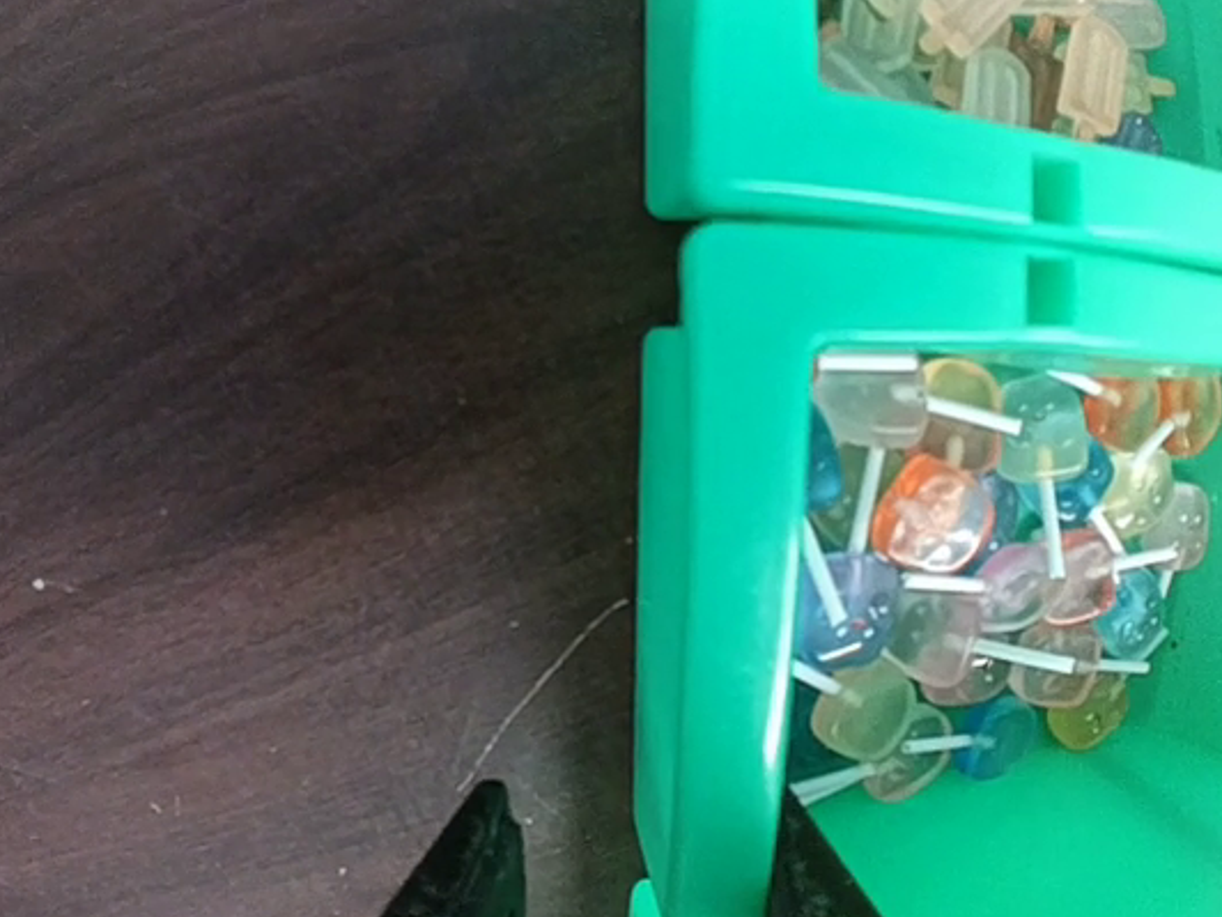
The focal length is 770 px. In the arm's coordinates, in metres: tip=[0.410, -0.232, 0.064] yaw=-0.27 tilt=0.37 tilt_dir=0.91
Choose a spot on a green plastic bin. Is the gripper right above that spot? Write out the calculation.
Green plastic bin: at (1165, 837)
Going straight down, the gripper lands at: (629, 819)
Error right in the image ~ 0.121 m
Error up in the image ~ -0.041 m
Image right, in the arm's axes = (cos(yaw), sin(yaw)) = (cos(-0.27), sin(-0.27)) = (0.964, -0.267)
Image up, in the arm's axes = (-sin(yaw), cos(yaw)) = (0.267, 0.964)
Move = error right * image right + error up * image up = 0.121 * (0.964, -0.267) + (-0.041) * (0.267, 0.964) = (0.106, -0.072) m
Goal = tip + move = (0.410, -0.232) + (0.106, -0.072) = (0.516, -0.304) m
Length of the move = sqrt(0.106**2 + (-0.072)**2) = 0.128 m
Lined up (within 0.02 m)? 0.128 >= 0.02, so no
